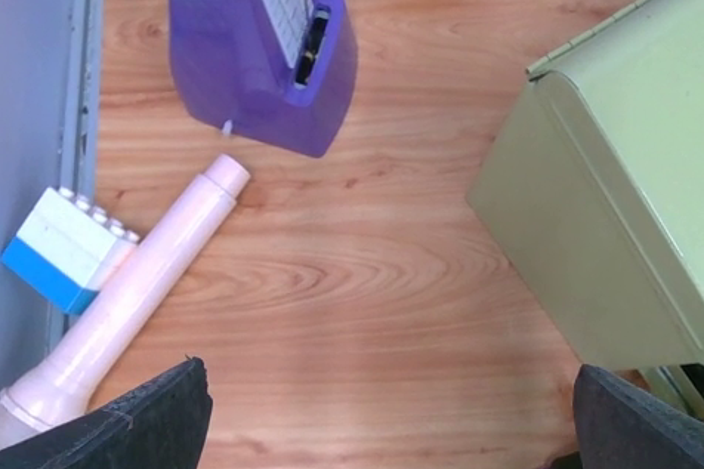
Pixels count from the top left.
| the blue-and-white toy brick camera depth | 40.0 cm |
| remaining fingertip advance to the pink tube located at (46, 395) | 11.7 cm |
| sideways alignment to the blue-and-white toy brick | Left 20.5 cm |
